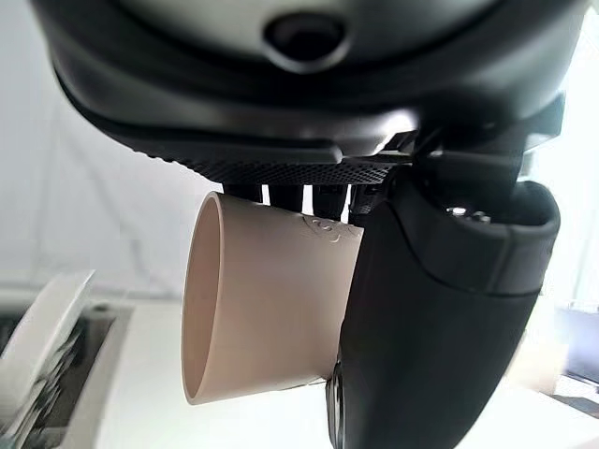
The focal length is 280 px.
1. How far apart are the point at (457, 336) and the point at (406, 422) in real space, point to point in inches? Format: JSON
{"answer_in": 1.1}
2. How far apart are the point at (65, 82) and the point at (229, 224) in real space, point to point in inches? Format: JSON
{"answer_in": 2.1}
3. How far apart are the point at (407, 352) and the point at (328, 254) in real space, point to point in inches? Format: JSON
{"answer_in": 1.9}
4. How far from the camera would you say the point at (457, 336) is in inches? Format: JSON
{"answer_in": 2.4}
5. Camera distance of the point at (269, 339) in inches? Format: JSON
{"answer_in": 3.6}
